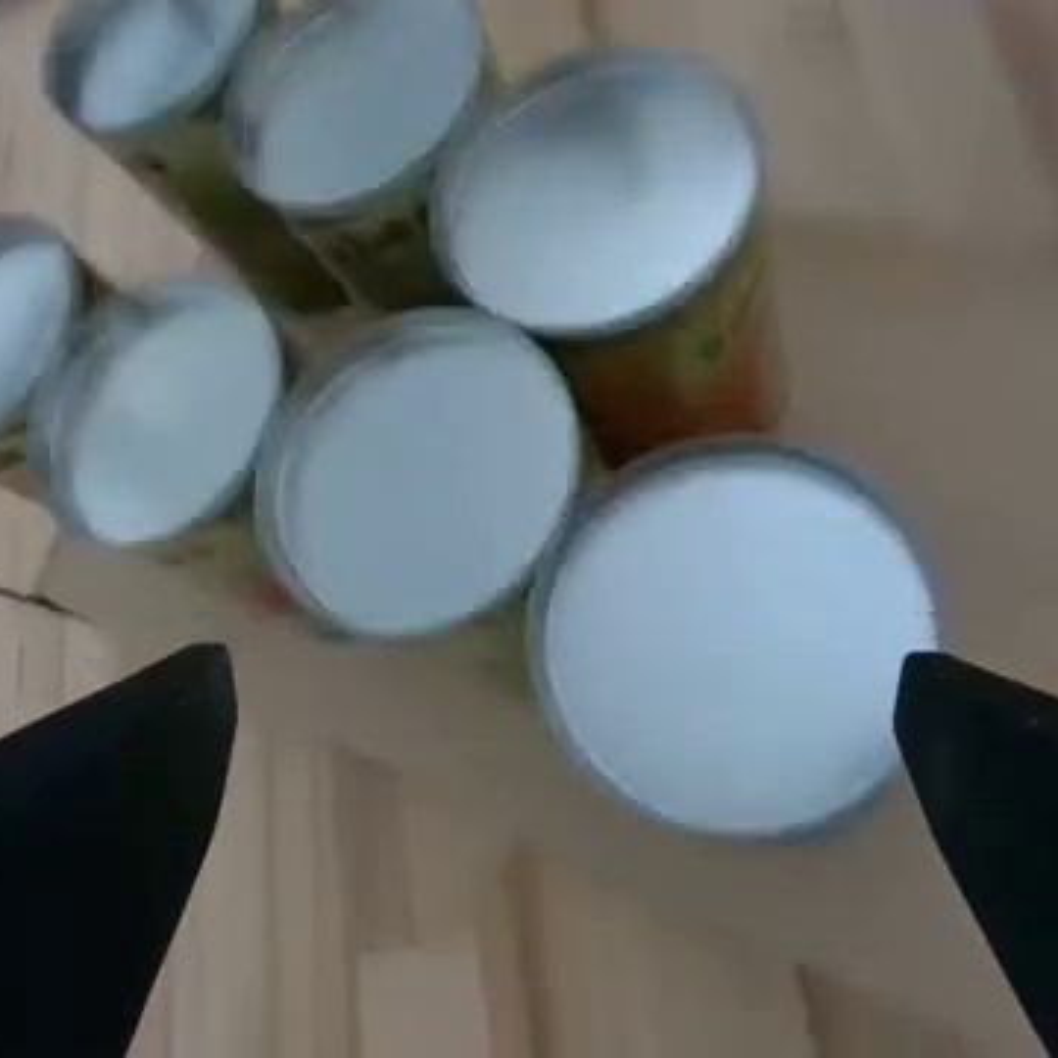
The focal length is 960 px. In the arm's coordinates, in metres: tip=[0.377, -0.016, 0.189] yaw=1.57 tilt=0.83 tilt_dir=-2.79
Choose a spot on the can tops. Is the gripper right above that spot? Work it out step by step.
Can tops: at (733, 630)
Where the gripper would land: (679, 777)
Offset right in the image ≈ 0.011 m
Offset up in the image ≈ 0.023 m
Image right, in the arm's axes = (cos(yaw), sin(yaw)) = (cos(1.57), sin(1.57)) = (0.001, 1.000)
Image up, in the arm's axes = (-sin(yaw), cos(yaw)) = (-1.000, 0.001)
Move = offset right × image right + offset up × image up = 0.011 × (0.001, 1.000) + 0.023 × (-1.000, 0.001) = (-0.023, 0.011) m
New position = tip + move = (0.377, -0.016) + (-0.023, 0.011) = (0.354, -0.005) m
Distance to move = √((-0.023)² + 0.011²) = 0.025 m
Lined up (within 0.02 m)? 0.025 ≥ 0.02, so no
